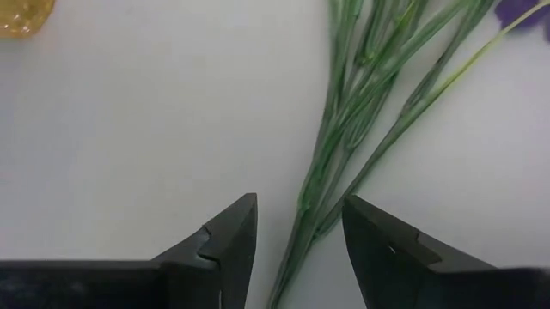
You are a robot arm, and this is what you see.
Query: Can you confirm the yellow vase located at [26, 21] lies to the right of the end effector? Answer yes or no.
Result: No
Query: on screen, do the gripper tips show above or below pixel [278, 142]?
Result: Below
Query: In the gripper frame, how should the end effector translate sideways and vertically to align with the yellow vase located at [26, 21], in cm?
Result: 18.9 cm left, 7.6 cm up
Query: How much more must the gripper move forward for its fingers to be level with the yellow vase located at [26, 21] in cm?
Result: 12.0 cm
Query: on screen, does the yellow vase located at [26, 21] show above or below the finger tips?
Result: Above
